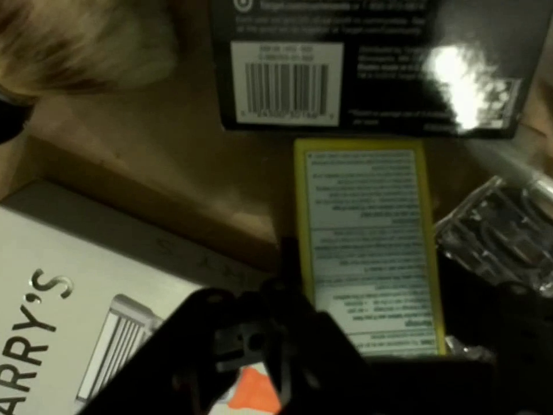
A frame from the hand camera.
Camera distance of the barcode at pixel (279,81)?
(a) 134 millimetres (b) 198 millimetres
a
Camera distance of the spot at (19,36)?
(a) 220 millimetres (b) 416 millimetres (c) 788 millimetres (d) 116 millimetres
d
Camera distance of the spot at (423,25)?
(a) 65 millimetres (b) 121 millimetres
b
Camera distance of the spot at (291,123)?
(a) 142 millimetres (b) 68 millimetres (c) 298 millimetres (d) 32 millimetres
a
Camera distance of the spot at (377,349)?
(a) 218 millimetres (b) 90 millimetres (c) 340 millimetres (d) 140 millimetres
d
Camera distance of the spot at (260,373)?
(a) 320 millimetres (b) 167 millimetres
b
